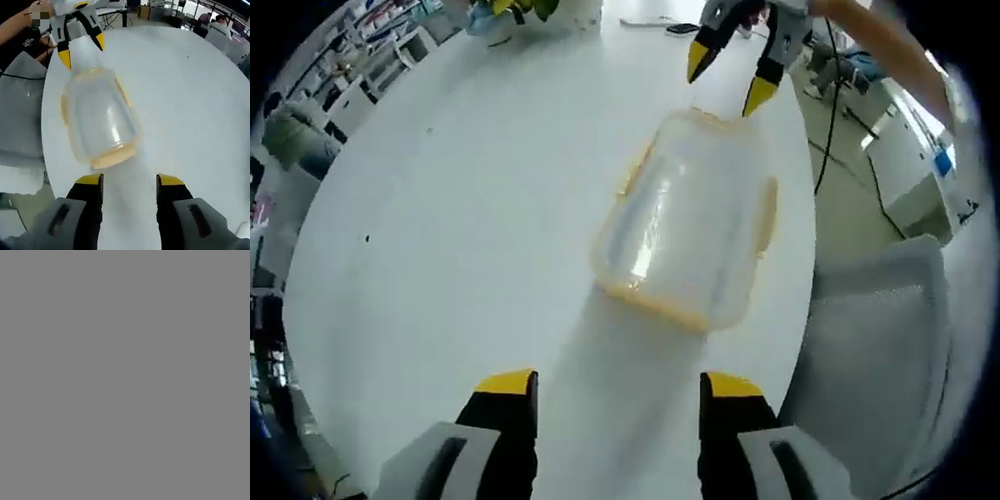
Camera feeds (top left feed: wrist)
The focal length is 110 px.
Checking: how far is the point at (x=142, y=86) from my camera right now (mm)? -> That's 281 mm.
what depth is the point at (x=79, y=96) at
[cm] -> Around 27.5 cm.
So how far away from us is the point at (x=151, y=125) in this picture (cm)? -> It's about 23.3 cm away.
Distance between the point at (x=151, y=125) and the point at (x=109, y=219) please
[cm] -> Approximately 21.7 cm.
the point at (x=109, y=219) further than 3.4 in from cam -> yes
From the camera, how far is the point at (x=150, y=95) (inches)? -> About 10.5 in.
